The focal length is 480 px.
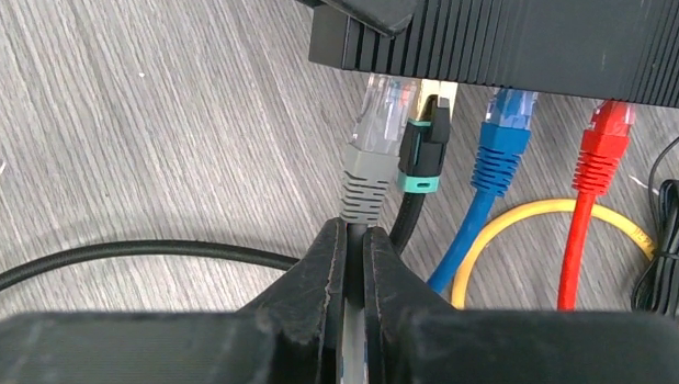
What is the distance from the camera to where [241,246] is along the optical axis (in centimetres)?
20.9

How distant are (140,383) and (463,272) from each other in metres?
0.183

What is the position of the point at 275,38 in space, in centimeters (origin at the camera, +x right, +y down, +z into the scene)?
(-2.8, -6.8, 21.1)

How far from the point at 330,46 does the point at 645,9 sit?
0.091 metres

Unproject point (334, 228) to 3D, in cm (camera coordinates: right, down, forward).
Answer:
(-0.1, 1.0, 13.2)

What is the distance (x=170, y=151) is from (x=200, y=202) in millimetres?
26

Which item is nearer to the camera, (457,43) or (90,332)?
(90,332)

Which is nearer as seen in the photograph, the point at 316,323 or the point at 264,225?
the point at 316,323

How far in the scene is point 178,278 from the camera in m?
0.210

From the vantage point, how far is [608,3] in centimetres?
12.4

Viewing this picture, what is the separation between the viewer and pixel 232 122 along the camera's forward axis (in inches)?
8.30

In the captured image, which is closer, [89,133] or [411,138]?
[411,138]

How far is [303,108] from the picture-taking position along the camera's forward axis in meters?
0.210

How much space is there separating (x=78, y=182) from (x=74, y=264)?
0.036 meters

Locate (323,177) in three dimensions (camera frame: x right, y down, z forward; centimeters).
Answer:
(-0.7, -0.7, 20.9)

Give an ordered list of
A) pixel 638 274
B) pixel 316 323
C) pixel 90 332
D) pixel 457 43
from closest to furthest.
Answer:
pixel 90 332
pixel 316 323
pixel 457 43
pixel 638 274

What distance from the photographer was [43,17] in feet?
0.703

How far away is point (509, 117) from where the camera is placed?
0.137 metres

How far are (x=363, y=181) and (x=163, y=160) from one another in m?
0.120

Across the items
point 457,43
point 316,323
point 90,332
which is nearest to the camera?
point 90,332

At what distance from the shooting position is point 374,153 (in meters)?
0.122

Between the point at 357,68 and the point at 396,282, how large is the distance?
1.96 inches

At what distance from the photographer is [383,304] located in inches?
3.26
